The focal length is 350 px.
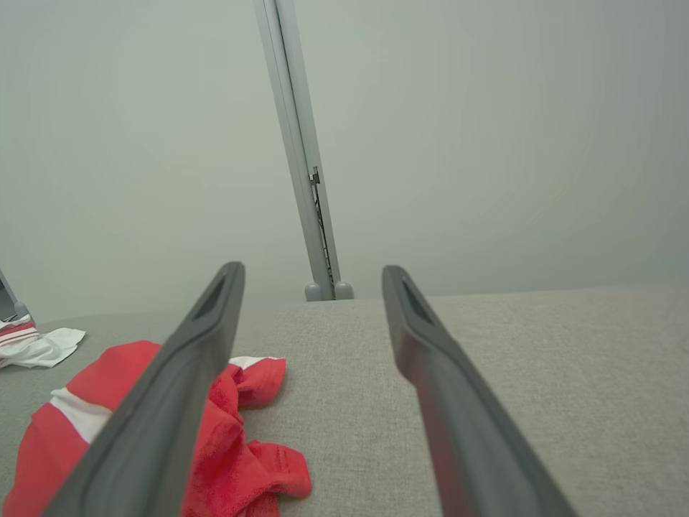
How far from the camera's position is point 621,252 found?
2.190ft

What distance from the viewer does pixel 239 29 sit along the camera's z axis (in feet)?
2.018

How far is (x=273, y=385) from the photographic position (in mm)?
301

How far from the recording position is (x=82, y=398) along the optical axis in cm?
22.6

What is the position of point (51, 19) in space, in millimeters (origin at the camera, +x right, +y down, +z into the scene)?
(-605, -497, 650)

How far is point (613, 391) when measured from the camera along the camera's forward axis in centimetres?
27.8

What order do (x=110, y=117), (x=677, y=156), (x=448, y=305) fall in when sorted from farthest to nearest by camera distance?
1. (x=110, y=117)
2. (x=677, y=156)
3. (x=448, y=305)

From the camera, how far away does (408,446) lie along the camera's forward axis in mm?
254

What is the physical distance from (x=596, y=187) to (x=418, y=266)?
33.7cm

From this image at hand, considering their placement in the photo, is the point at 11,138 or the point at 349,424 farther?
the point at 11,138

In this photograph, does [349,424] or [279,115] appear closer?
[349,424]

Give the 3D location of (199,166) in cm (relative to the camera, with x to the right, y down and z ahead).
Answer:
(-31.2, -19.8, 73.3)

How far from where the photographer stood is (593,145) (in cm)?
60.5

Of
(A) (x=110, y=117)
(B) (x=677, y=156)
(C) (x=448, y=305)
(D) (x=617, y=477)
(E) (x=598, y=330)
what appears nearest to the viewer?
(D) (x=617, y=477)

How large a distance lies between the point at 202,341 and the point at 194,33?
750 mm

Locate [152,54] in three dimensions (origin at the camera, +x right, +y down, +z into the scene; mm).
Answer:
(-378, -404, 653)

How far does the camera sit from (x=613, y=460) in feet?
0.752

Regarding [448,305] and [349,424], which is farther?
[448,305]

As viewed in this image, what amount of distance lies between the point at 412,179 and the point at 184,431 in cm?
65.9

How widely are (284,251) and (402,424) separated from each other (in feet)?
1.844

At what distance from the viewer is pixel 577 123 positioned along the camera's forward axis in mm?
595

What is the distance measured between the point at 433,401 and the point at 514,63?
0.661 m

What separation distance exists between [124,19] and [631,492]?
95.0cm
